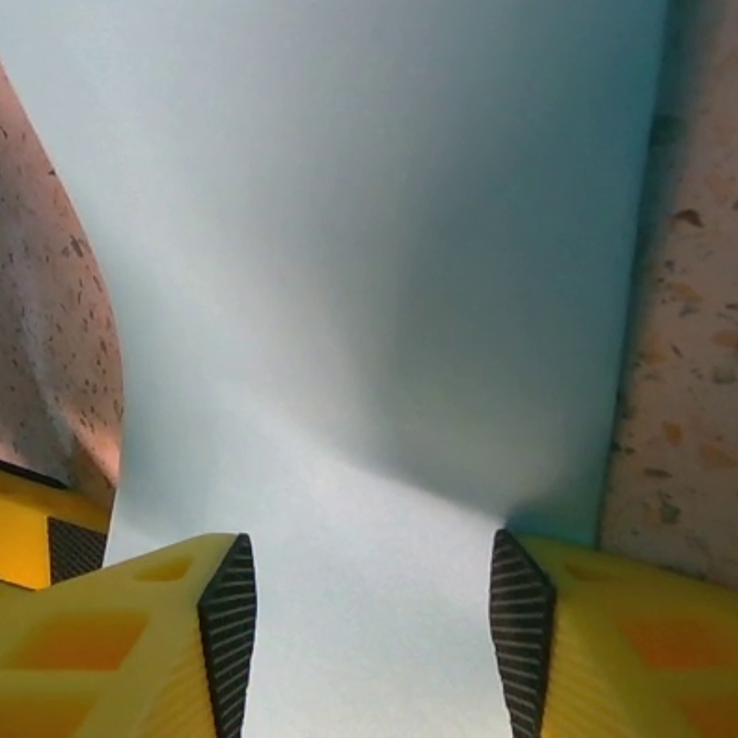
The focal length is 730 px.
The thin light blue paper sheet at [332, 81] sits 6 centimetres from the gripper's fingertips.
